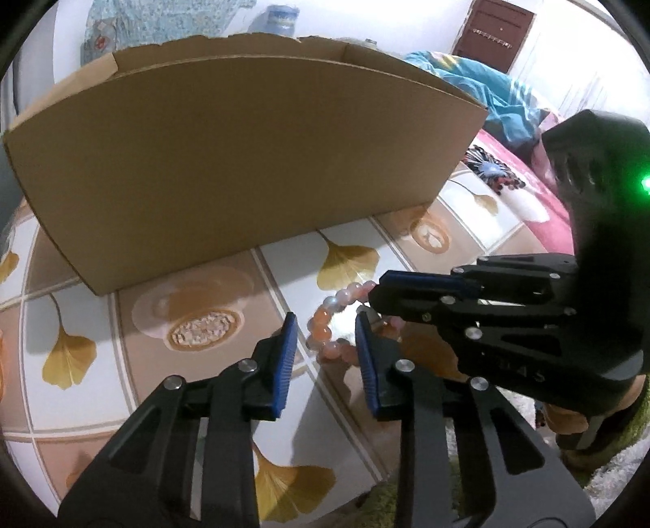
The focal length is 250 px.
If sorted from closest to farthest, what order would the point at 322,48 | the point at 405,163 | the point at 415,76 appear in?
the point at 405,163
the point at 415,76
the point at 322,48

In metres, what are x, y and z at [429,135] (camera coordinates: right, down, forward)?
(0.068, -0.081, 0.141)

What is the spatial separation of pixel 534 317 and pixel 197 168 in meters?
0.151

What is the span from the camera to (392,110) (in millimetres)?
108

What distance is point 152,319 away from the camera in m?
0.109

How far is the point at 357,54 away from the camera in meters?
0.239

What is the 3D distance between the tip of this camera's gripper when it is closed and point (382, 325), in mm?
37

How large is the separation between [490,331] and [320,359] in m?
0.084

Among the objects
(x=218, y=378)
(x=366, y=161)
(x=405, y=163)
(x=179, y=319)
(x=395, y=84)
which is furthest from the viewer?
(x=405, y=163)

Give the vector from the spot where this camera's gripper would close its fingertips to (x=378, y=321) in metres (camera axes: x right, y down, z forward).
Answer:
(0.031, 0.003, 0.014)

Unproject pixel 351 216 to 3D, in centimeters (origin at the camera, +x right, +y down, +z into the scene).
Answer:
(1.8, -3.1, 18.3)

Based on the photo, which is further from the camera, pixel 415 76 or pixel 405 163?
pixel 415 76

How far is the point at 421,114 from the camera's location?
0.394 ft

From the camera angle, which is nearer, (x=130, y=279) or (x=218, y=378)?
(x=218, y=378)

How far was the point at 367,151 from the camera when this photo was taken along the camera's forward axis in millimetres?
129

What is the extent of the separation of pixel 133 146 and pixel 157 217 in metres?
0.039

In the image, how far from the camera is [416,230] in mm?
205

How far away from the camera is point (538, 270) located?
109 mm

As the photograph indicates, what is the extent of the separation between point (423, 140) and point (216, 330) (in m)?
0.170

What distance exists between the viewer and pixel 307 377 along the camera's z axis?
0.116 m

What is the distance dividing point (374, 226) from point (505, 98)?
0.768m

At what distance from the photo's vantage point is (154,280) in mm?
122

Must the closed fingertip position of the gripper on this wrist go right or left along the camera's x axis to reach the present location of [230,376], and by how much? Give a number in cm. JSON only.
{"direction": "left", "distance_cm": 3.1}

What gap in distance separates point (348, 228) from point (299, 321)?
0.083 meters

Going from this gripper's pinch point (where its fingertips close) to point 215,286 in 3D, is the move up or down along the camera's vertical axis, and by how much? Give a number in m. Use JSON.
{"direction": "up", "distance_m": 0.019}

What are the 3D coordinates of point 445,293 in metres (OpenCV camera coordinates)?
(0.060, 0.018, 0.115)

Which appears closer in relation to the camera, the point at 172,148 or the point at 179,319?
the point at 172,148
